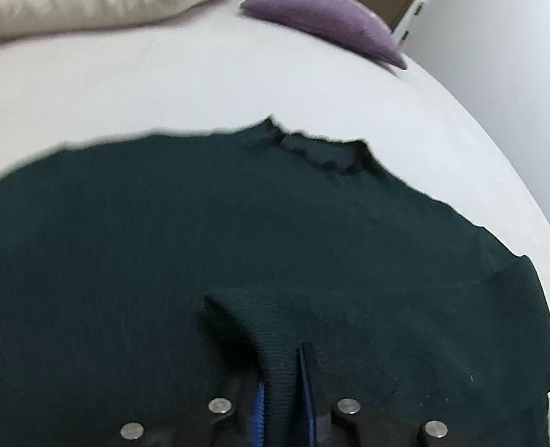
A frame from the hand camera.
Which one's further back, the dark green sweater at (138, 255) or the surface at (258, 347)?
Options: the dark green sweater at (138, 255) | the surface at (258, 347)
the dark green sweater at (138, 255)
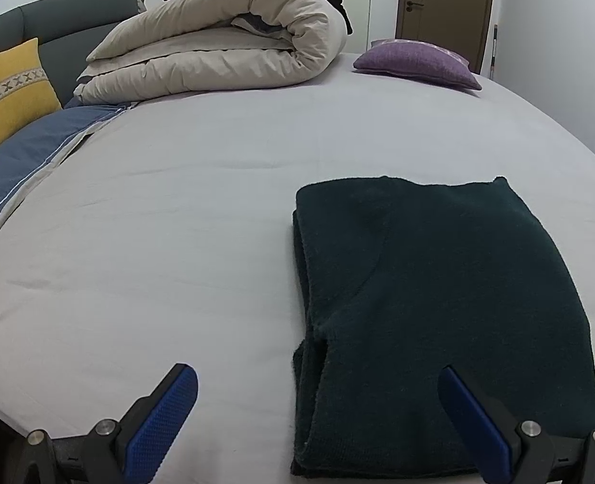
Which one's further back, the white bed at (173, 235) or the surface at (454, 127)?
Options: the white bed at (173, 235) | the surface at (454, 127)
the surface at (454, 127)
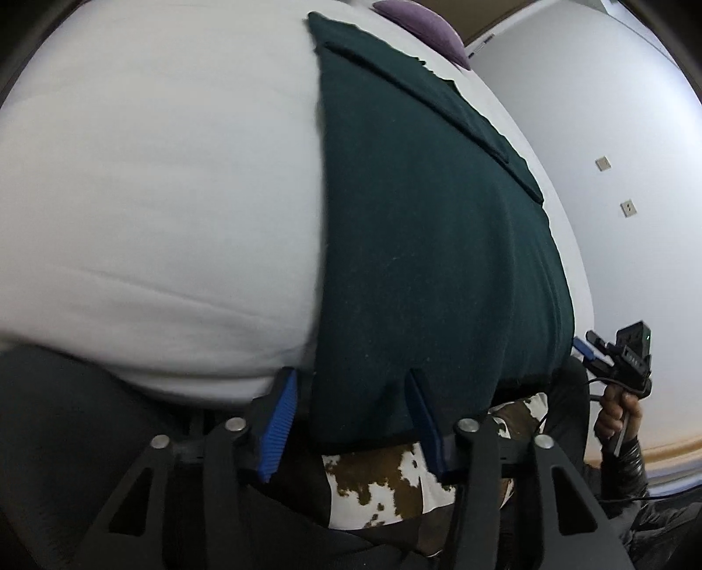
Which one's further back, the surface at (348, 504) or the white bed at (153, 197)?
Options: the surface at (348, 504) | the white bed at (153, 197)
the surface at (348, 504)
